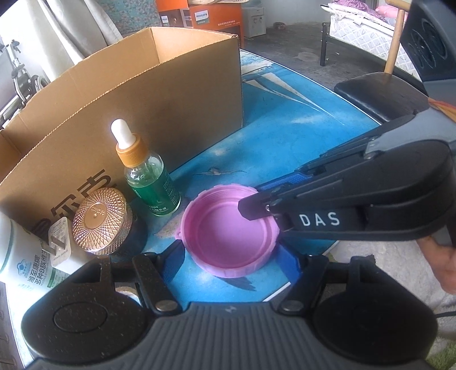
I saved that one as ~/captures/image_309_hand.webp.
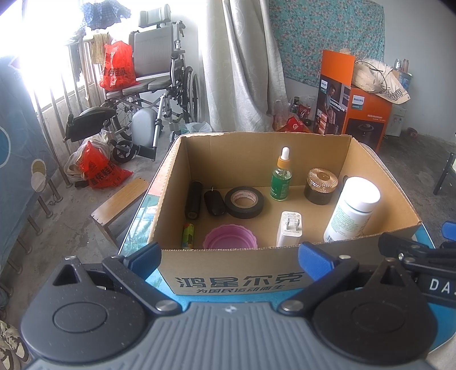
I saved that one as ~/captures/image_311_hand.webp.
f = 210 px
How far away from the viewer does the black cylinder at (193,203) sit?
Approx. 0.35 meters

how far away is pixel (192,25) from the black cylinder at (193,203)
Approx. 1.75 meters

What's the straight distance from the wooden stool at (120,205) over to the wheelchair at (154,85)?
Approx. 0.75 meters

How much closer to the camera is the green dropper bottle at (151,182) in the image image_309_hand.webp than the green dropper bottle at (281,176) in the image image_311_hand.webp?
0.20 meters

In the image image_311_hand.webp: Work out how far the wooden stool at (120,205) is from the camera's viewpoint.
Approx. 0.80 meters

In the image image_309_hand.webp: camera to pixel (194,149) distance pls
Approx. 0.22 meters

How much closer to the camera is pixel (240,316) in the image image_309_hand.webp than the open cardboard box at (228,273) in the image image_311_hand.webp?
0.15 meters

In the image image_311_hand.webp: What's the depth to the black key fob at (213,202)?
Approx. 0.36 meters

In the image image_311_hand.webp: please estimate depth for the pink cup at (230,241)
Approx. 0.31 meters

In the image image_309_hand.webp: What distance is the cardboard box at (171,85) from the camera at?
Approx. 0.15 meters

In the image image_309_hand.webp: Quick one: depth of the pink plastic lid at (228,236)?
Approx. 0.16 meters

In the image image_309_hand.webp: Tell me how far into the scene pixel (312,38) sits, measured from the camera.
Approx. 1.76 meters

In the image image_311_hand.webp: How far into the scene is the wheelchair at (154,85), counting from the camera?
Approx. 1.08 meters

